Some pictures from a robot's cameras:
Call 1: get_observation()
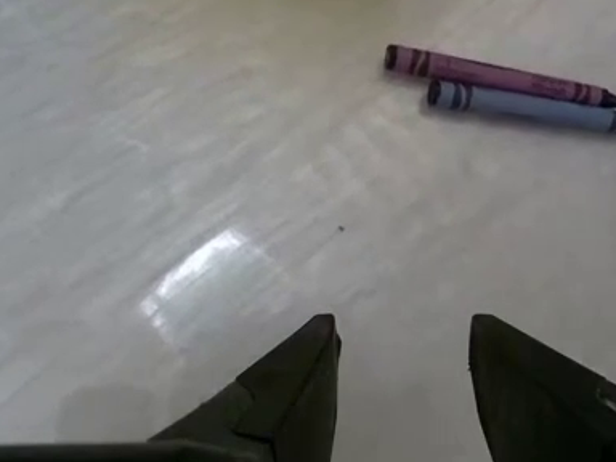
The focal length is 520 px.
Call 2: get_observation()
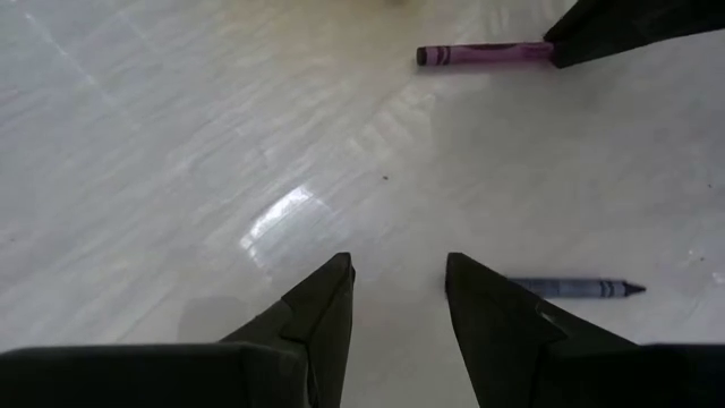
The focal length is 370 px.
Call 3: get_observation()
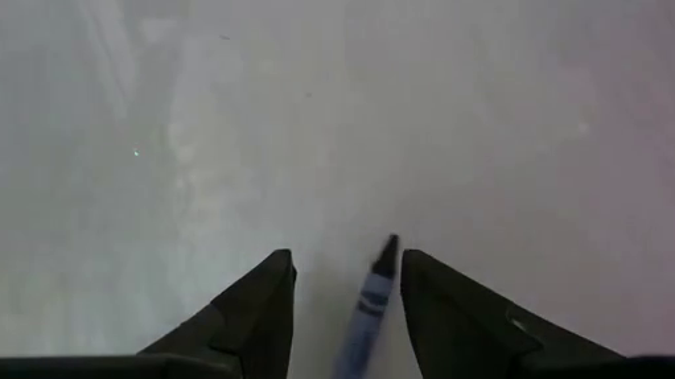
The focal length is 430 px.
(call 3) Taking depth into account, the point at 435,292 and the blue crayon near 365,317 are fifty-three millimetres apart.
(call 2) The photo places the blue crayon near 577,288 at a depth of one hundred sixty millimetres.
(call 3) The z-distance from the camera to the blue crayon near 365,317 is one hundred thirty-two millimetres.
